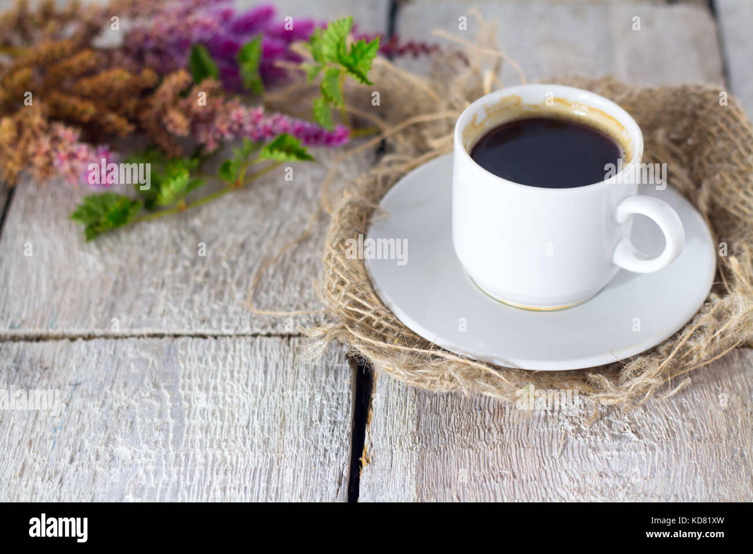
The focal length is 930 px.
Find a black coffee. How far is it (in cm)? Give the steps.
Location: (546, 152)
Endpoints: (471, 150), (621, 155)
Size in pixels = sqrt((621 - 471)^2 + (155 - 150)^2) = 150 px
Real size: about 5.5 cm
Distance from the camera = focal length * real size / size in pixels = 930 * 5.5 / 150 = 34.1 cm
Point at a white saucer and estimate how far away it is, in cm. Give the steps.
Location: (519, 330)
Endpoints: (366, 266), (697, 308)
Size in pixels = sqrt((697 - 366)^2 + (308 - 266)^2) = 334 px
Real size: about 12.2 cm
Distance from the camera = focal length * real size / size in pixels = 930 * 12.2 / 334 = 34.0 cm
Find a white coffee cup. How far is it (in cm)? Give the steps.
Location: (552, 220)
Endpoints: (468, 107), (610, 279)
Size in pixels = sqrt((610 - 468)^2 + (279 - 107)^2) = 223 px
Real size: about 7.8 cm
Distance from the camera = focal length * real size / size in pixels = 930 * 7.8 / 223 = 32.5 cm
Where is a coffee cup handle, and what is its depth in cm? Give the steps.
Location: (663, 222)
Endpoints: (643, 272), (654, 197)
Size in pixels = sqrt((654 - 643)^2 + (272 - 197)^2) = 76 px
Real size: about 2.5 cm
Distance from the camera = focal length * real size / size in pixels = 930 * 2.5 / 76 = 30.6 cm
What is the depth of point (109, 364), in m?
0.354
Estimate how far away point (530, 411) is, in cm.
32.9
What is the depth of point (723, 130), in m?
0.374
